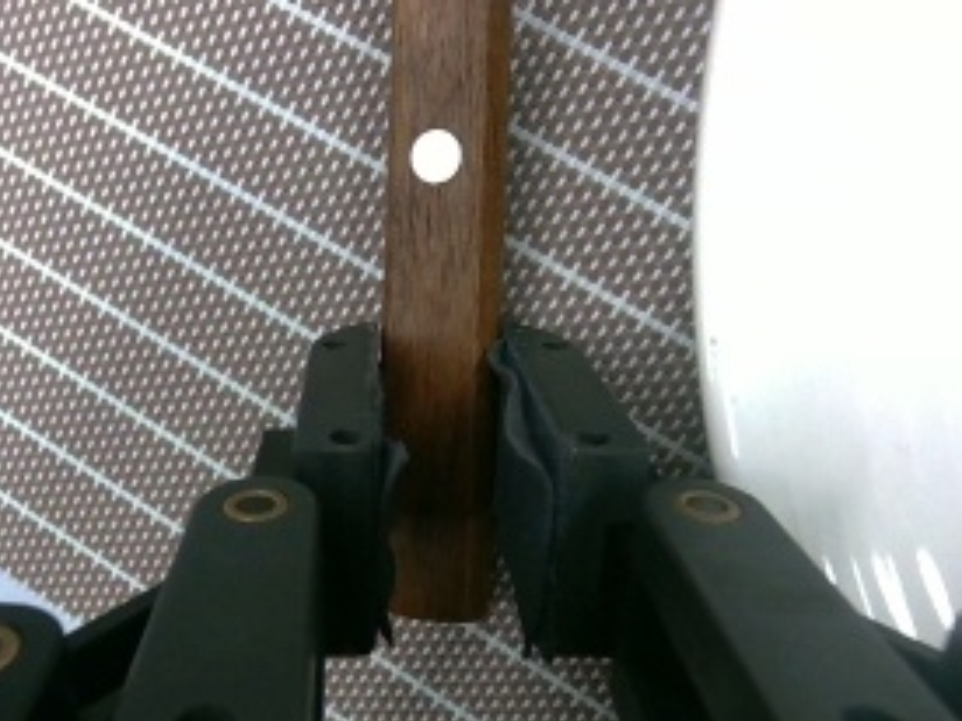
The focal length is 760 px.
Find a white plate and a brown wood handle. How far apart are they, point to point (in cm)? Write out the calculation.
White plate: pixel (914, 155), depth ≈ 7.5 cm
Brown wood handle: pixel (474, 68), depth ≈ 8.4 cm
Offset across the image ≈ 4.5 cm
Depth offset = 8.4 - 7.5 = 0.9 cm
Distance = √(offset across the image² + depth offset²) = √(4.5² + 0.9²) = 4.6 cm
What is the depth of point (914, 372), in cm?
8.1
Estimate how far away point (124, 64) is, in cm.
11.0
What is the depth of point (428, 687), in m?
0.116
